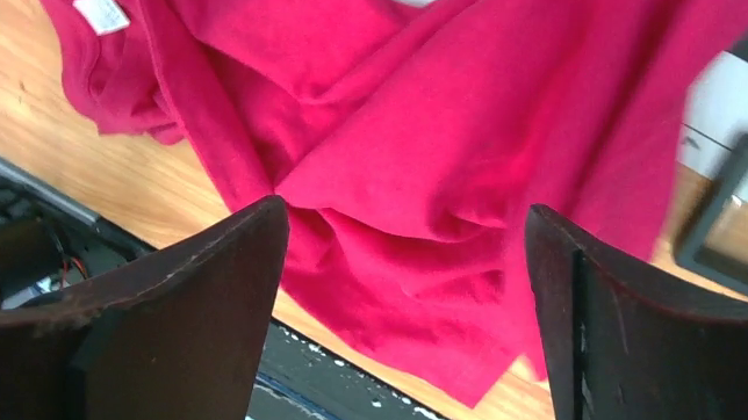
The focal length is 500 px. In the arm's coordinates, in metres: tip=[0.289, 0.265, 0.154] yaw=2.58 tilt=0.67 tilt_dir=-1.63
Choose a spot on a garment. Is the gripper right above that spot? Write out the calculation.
Garment: pixel (467, 108)
Where the gripper would land: (490, 125)
Error right in the image ≈ -0.010 m
Error up in the image ≈ 0.009 m
Image right, in the arm's axes = (cos(yaw), sin(yaw)) = (cos(2.58), sin(2.58)) = (-0.846, 0.533)
Image up, in the arm's axes = (-sin(yaw), cos(yaw)) = (-0.533, -0.846)
Move = error right · image right + error up · image up = -0.010 · (-0.846, 0.533) + 0.009 · (-0.533, -0.846) = (0.004, -0.013) m
Goal = tip + move = (0.289, 0.265) + (0.004, -0.013) = (0.293, 0.252) m
Distance to move = √(0.004² + (-0.013)²) = 0.014 m
Lined up (within 0.02 m)? 0.014 < 0.02, so yes
